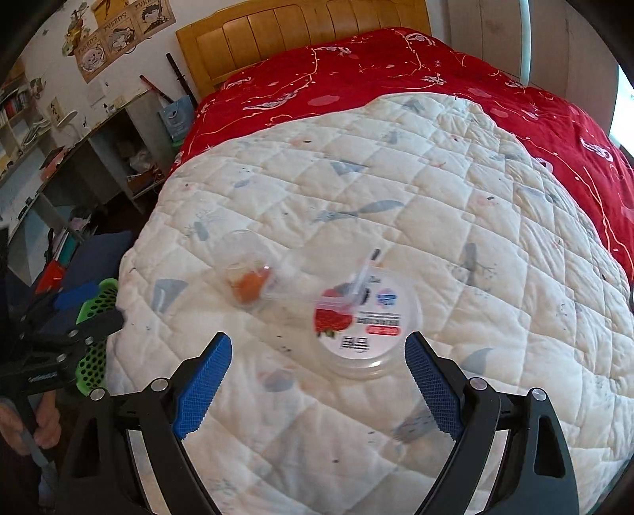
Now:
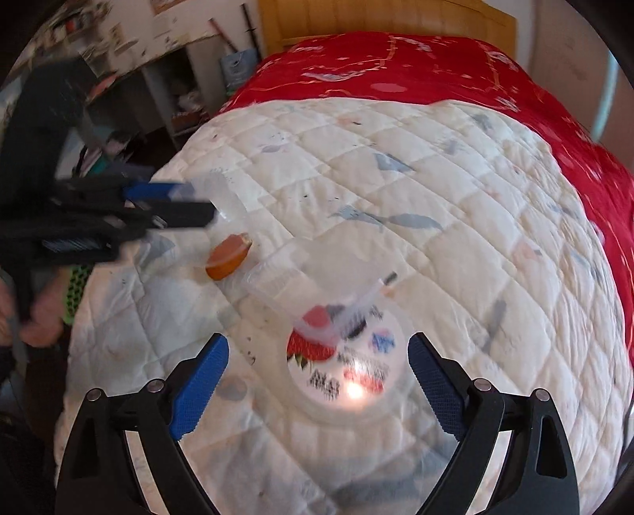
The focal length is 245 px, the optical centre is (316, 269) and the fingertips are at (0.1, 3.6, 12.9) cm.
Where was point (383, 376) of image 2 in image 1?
[397, 322]
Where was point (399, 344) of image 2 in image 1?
[400, 295]
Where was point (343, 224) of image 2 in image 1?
[324, 226]
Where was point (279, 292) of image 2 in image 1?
[291, 293]
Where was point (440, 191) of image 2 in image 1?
[394, 177]
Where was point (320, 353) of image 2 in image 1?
[343, 322]
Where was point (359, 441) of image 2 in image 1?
[399, 381]
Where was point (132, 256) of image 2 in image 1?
[149, 305]
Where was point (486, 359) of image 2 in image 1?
[474, 289]
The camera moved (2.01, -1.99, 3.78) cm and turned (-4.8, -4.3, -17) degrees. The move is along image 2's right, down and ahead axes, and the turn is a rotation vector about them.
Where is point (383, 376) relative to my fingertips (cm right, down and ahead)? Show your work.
Match in image 1: (397, 322)
Lens distortion: too large to triangulate
Depth ≈ 12.5 cm
Right of the camera ≈ 3.8 cm
Down from the camera ≈ 6.0 cm
From the fingertips = (right, down, depth) − fingertips = (3.8, 6.0, 12.5) − (0.1, 3.6, 12.9) = (3.7, 2.4, -0.4) cm
Between the fingers? no
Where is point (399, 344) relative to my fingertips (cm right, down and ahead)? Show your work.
Match in image 1: (400, 295)
Lens distortion: too large to triangulate
Depth ≈ 13.6 cm
Right of the camera ≈ 5.0 cm
Down from the camera ≈ 4.5 cm
From the fingertips = (right, down, depth) − fingertips = (5.0, 4.5, 13.6) − (0.1, 3.6, 12.9) = (4.9, 0.9, 0.7) cm
Between the fingers? maybe
